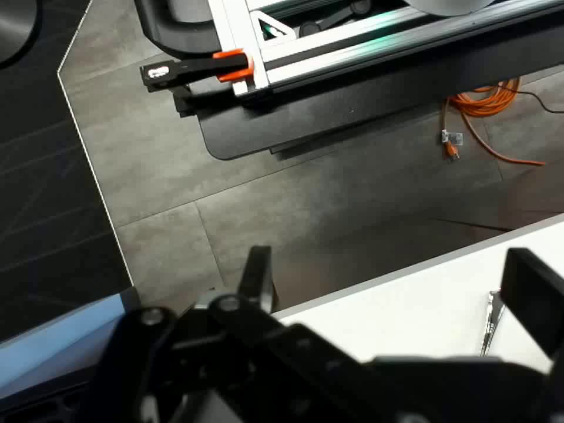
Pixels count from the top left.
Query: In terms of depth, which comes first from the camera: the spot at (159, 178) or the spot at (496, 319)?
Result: The spot at (496, 319).
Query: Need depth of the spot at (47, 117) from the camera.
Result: 1.3 meters.
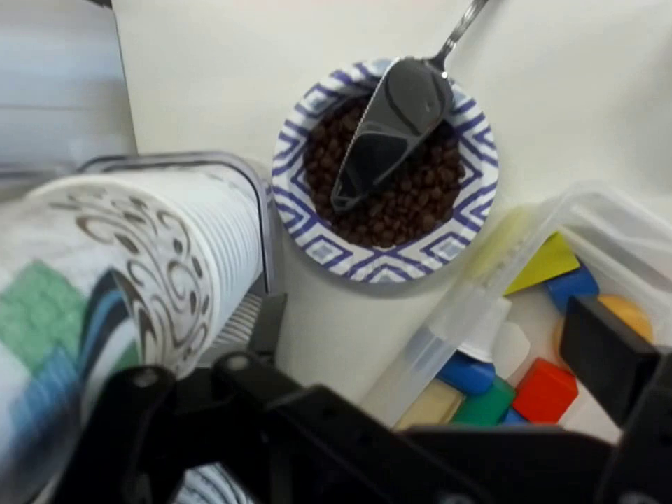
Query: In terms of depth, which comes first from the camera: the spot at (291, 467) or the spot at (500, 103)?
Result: The spot at (291, 467).
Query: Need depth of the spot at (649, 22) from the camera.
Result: 0.4 meters.
